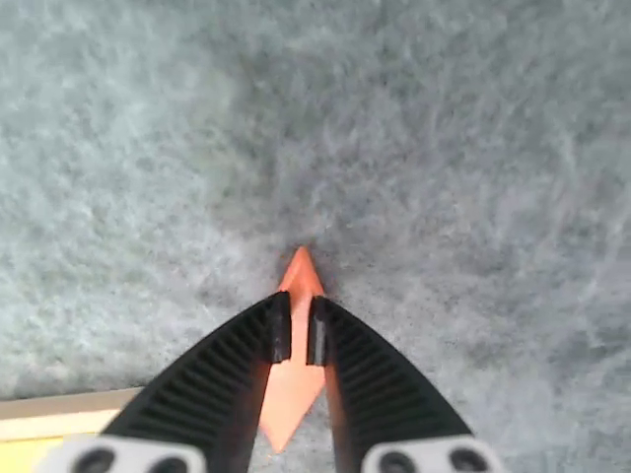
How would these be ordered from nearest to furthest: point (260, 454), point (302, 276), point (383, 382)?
point (383, 382) → point (302, 276) → point (260, 454)

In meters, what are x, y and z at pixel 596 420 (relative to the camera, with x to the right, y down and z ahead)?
(0.092, 0.062, 0.150)

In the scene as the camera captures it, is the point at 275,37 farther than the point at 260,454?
No

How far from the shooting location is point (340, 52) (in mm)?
101

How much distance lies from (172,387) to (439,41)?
93 mm

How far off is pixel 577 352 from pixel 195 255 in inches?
4.65

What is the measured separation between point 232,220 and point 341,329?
0.134 feet

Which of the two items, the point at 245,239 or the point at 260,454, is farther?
the point at 260,454

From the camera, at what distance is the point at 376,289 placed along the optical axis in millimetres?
128

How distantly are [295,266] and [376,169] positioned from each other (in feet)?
0.11

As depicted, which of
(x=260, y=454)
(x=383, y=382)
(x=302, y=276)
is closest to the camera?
(x=383, y=382)

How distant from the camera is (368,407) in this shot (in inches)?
3.47

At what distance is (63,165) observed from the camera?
11.3 cm

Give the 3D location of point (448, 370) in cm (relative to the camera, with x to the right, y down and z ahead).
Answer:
(3.9, 4.2, 14.1)

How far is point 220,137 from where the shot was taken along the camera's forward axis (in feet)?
0.36

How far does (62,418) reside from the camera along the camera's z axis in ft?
0.47

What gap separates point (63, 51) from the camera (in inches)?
4.01

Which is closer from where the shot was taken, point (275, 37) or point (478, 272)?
point (275, 37)

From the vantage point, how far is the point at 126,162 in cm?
11.3

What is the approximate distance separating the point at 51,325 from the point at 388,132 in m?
0.12

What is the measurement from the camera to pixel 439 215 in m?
0.12

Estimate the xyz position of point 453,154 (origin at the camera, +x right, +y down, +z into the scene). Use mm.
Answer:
(32, -21, 110)
